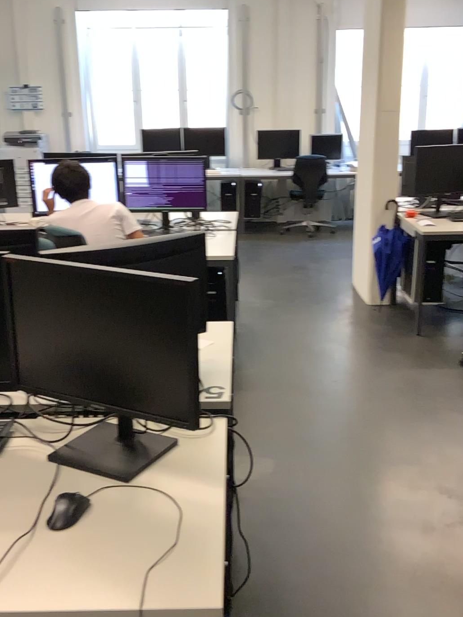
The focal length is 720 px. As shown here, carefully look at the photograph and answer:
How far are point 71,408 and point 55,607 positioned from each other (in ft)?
2.52

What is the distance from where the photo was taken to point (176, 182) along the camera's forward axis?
15.5ft

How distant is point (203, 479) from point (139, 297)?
0.46m

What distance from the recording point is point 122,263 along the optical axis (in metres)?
1.84

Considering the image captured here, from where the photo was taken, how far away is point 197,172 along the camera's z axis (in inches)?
188

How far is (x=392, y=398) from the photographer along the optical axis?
394 cm

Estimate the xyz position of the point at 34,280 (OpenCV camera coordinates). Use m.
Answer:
(-0.49, -0.07, 1.80)

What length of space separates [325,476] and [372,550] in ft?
1.83

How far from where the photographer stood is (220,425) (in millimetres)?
2045

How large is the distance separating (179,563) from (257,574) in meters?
1.18

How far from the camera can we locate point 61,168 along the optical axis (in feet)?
14.3

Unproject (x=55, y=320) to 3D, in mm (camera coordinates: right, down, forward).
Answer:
(-440, 31, 1798)

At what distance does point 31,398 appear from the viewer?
6.74 feet

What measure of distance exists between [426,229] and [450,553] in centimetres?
275

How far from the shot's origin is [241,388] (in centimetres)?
402

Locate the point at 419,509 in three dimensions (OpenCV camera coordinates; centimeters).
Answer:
(75, 80, 286)

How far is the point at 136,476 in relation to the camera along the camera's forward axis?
1720mm
